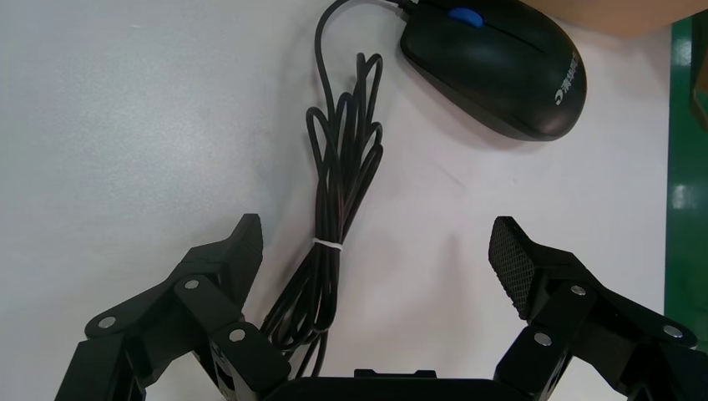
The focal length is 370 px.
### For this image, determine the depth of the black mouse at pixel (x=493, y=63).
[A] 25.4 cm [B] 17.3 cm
[B]

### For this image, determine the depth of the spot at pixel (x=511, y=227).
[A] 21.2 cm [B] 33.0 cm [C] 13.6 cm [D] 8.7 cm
[C]

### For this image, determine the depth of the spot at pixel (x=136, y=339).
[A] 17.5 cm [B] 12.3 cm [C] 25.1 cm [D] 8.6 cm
[D]

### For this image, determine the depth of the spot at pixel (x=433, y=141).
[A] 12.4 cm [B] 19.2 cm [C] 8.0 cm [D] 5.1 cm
[B]

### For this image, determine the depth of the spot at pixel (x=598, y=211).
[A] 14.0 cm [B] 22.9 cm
[B]

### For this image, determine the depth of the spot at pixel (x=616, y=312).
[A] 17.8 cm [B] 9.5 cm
[B]

